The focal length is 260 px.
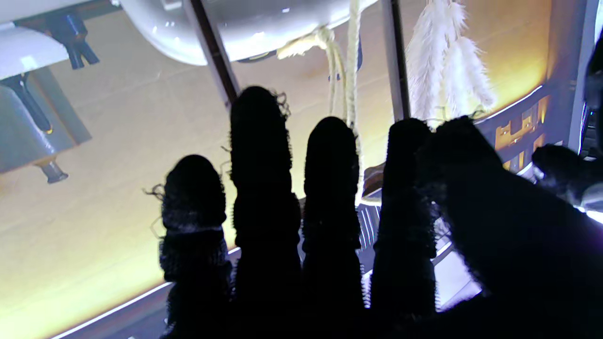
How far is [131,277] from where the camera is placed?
356 mm

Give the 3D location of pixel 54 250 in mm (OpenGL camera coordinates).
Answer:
(-298, -94, -309)

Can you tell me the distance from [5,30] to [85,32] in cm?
7.3

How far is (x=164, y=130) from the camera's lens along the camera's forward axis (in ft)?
1.104

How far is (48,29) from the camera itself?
0.896ft

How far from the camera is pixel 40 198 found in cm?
29.3

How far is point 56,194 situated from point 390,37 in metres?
0.387

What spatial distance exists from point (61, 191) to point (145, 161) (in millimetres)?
95

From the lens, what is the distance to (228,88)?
0.492 ft

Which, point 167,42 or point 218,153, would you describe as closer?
point 167,42

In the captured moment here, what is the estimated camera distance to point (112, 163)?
12.65 inches

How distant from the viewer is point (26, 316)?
0.310 metres

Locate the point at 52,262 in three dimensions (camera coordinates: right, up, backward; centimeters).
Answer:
(-30.3, -11.0, -31.1)

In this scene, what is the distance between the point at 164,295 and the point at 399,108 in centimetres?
41.2

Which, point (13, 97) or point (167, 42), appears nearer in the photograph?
point (167, 42)

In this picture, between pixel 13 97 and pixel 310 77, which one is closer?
pixel 13 97

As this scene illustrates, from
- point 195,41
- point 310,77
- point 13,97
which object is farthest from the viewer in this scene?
point 310,77

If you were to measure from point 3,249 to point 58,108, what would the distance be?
0.173 m

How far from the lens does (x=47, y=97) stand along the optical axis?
0.929 ft

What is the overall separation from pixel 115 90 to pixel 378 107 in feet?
1.305

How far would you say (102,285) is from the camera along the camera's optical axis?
1.118 feet

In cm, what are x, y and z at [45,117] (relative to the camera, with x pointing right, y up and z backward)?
(-28.5, 6.3, -28.4)

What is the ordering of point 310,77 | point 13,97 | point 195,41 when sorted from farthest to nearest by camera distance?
point 310,77 > point 13,97 > point 195,41
